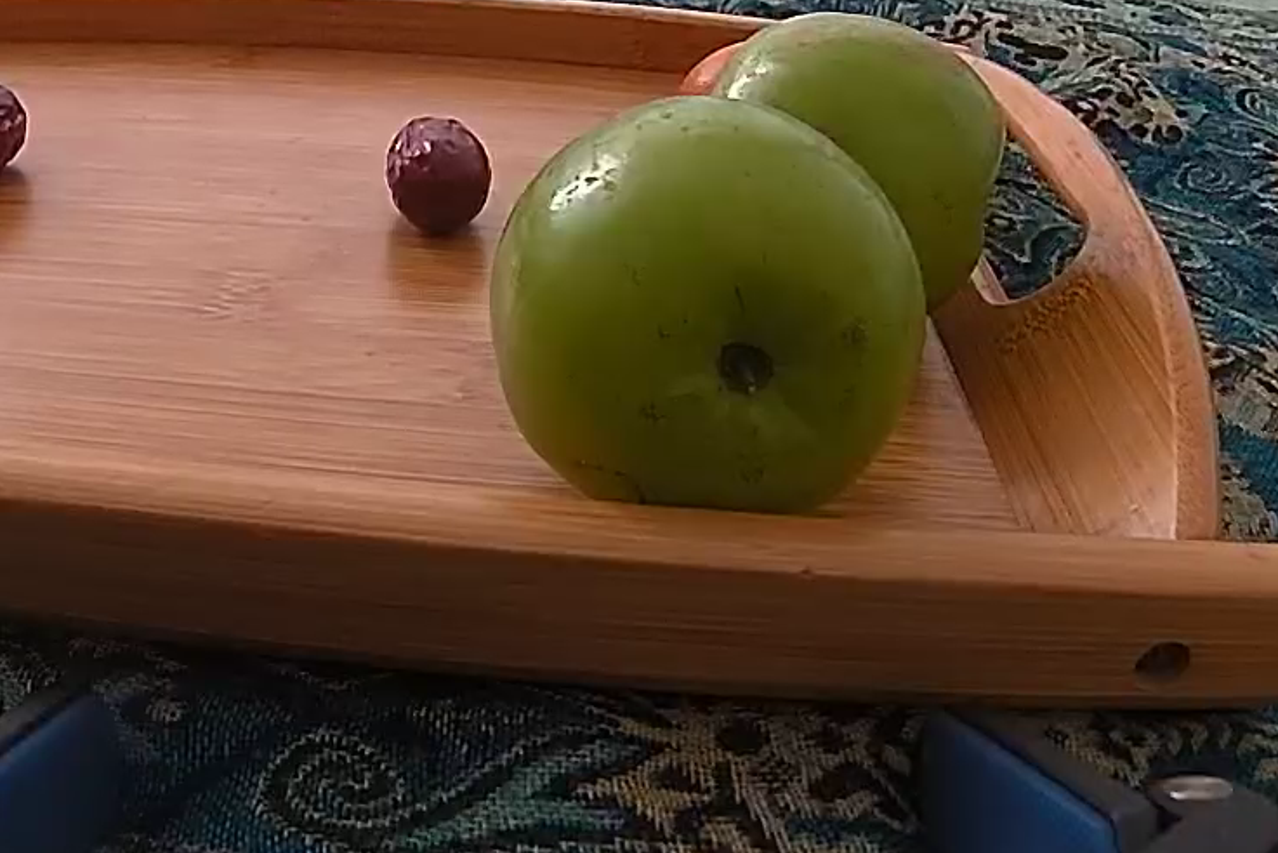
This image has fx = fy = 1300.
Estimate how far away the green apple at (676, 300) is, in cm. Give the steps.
Physical span ≈ 5.6 cm
Edges: (489, 288), (924, 316)
Span in pixels = sqrt((924 - 489)^2 + (316 - 288)^2) = 436 px
Distance = focal length * physical span / span in pixels = 1300 * 5.6 / 436 = 16.7 cm
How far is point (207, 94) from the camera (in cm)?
33.3
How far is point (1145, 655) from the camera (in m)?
0.153
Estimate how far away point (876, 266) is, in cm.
15.5
